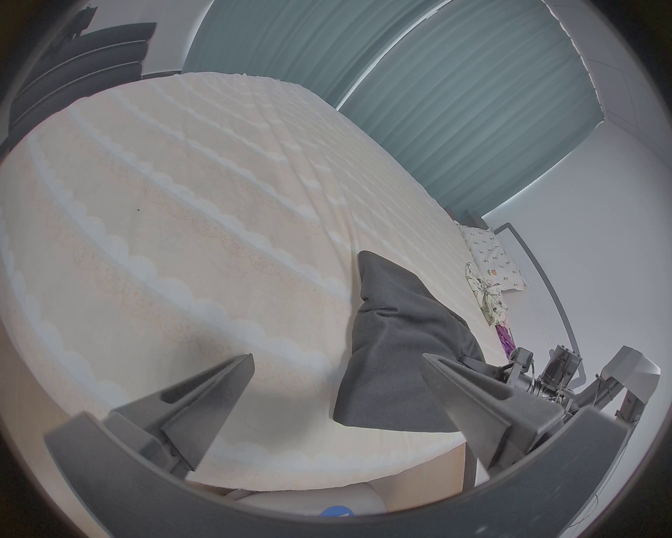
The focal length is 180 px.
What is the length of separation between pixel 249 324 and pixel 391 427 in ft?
0.490

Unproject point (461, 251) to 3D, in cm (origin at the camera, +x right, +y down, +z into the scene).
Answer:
(71.6, -9.9, 89.3)

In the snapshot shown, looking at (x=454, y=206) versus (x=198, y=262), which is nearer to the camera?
(x=198, y=262)

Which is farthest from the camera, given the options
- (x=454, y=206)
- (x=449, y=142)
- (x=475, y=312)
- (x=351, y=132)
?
(x=454, y=206)

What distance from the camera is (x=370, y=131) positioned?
124.3 centimetres

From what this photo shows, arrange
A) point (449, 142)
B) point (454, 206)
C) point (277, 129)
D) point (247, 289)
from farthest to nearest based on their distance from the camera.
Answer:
1. point (454, 206)
2. point (449, 142)
3. point (277, 129)
4. point (247, 289)

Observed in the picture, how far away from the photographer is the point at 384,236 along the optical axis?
1.053 feet

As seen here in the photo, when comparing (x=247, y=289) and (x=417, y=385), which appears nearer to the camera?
(x=247, y=289)

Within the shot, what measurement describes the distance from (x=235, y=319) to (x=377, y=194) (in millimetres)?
416

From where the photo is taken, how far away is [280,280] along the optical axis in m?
0.151

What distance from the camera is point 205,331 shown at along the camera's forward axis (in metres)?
0.096

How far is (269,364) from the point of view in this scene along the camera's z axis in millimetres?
112

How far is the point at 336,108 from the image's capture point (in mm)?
1125

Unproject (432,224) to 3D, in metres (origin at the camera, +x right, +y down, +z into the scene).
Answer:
(0.417, -0.190, 0.700)

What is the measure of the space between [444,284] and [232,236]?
1.537 feet

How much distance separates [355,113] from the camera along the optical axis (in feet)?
3.778

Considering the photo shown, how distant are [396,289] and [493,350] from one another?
0.687 meters

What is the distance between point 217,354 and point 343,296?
12.6 centimetres

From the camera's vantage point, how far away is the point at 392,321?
0.550ft

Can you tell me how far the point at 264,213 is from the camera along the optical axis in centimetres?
17.5

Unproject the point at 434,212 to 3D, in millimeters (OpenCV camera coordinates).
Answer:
(571, -324, 930)

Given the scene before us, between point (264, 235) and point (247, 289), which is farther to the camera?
point (264, 235)

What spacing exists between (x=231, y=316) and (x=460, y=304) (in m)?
0.539
